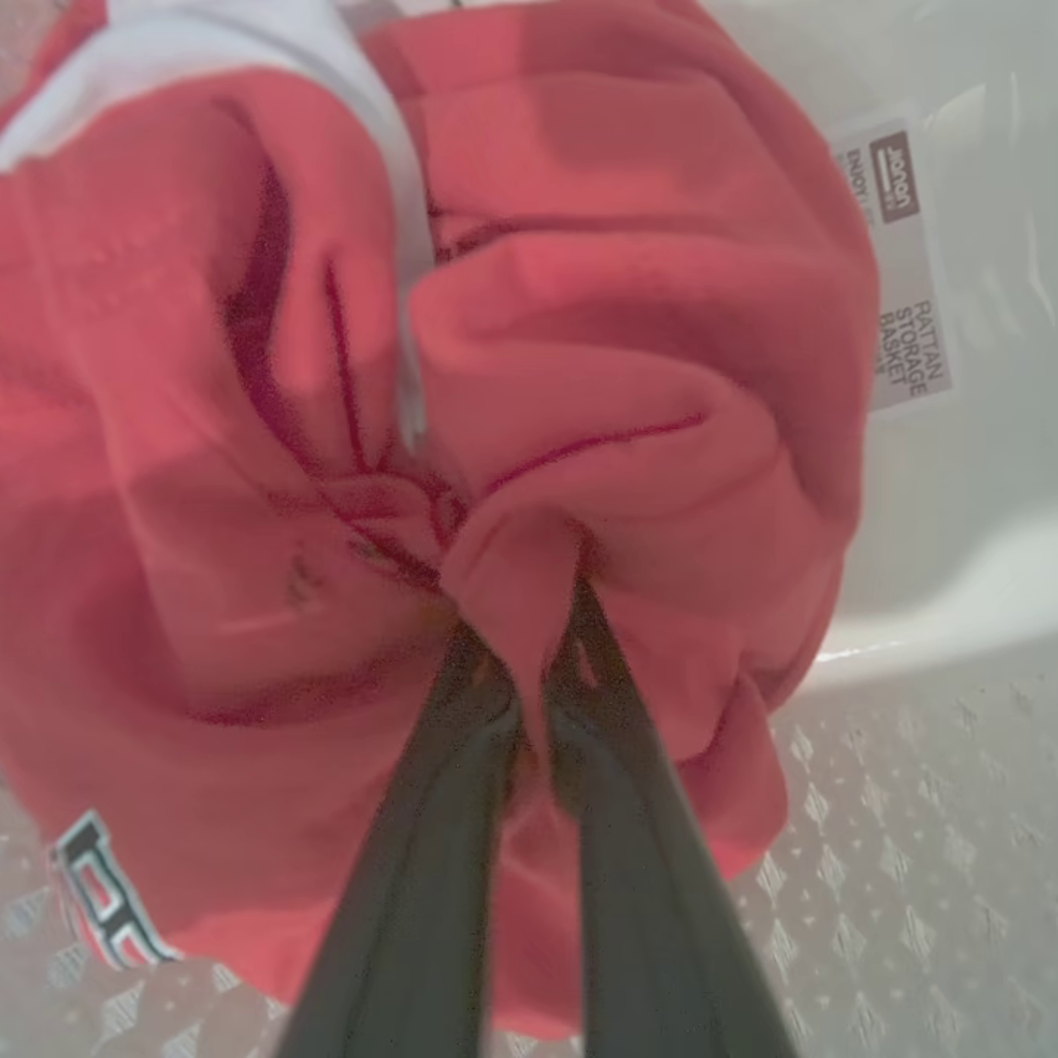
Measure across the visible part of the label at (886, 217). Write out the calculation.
True span ≈ 6.1 cm
Edge pixels: (871, 116), (916, 402)
Span in the image = √((916 - 871)² + (402 - 116)²) = 290 px
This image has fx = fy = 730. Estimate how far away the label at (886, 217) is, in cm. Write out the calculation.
Distance = focal length · true span / span in the image = 730 · 6.1 / 290 = 15.4 cm
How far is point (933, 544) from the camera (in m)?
0.174
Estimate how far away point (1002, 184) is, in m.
0.146
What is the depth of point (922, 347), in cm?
15.9
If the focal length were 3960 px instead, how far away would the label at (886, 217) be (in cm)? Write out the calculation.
Distance = focal length · true span / span in the image = 3960 · 6.1 / 290 = 83.3 cm
